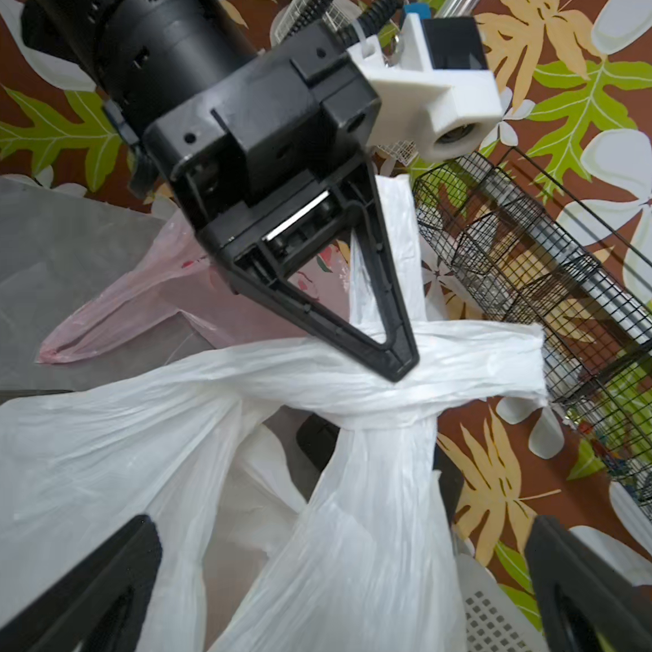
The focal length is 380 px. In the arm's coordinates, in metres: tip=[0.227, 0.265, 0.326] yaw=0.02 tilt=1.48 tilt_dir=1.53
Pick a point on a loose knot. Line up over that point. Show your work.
Loose knot: pixel (388, 394)
Going straight down, the gripper lands at: (228, 637)
Gap right in the image ≈ 0.021 m
Gap up in the image ≈ 0.061 m
Image right, in the arm's axes = (cos(yaw), sin(yaw)) = (cos(0.02), sin(0.02)) = (1.000, 0.020)
Image up, in the arm's axes = (-sin(yaw), cos(yaw)) = (-0.020, 1.000)
Move = gap right * image right + gap up * image up = 0.021 * (1.000, 0.020) + 0.061 * (-0.020, 1.000) = (0.020, 0.061) m
Target = tip + move = (0.227, 0.265) + (0.020, 0.061) = (0.247, 0.326) m
Distance to move = sqrt(0.020^2 + 0.061^2) = 0.064 m
Lined up before moving (within 0.02 m)? 0.064 >= 0.02, so no
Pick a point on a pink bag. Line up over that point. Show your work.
Pink bag: pixel (130, 299)
Going straight down, the gripper lands at: (228, 637)
Gap right in the image ≈ -0.138 m
Gap up in the image ≈ 0.336 m
Image right, in the arm's axes = (cos(yaw), sin(yaw)) = (cos(0.02), sin(0.02)) = (1.000, 0.020)
Image up, in the arm's axes = (-sin(yaw), cos(yaw)) = (-0.020, 1.000)
Move = gap right * image right + gap up * image up = -0.138 * (1.000, 0.020) + 0.336 * (-0.020, 1.000) = (-0.145, 0.333) m
Target = tip + move = (0.227, 0.265) + (-0.145, 0.333) = (0.082, 0.598) m
Distance to move = sqrt((-0.145)^2 + 0.333^2) = 0.363 m
Lined up before moving (within 0.02 m)? 0.363 >= 0.02, so no
